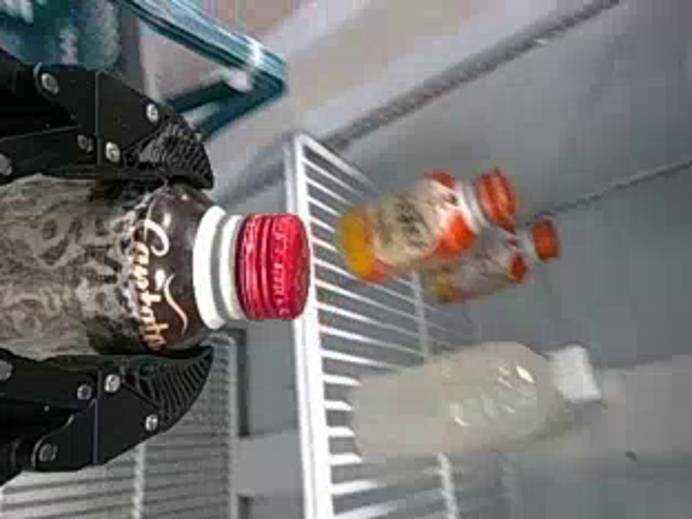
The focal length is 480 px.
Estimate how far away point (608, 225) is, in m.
0.55
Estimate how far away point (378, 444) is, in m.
0.32
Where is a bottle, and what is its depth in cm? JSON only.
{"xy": [409, 231], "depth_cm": 34.0}
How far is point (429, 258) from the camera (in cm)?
34.9
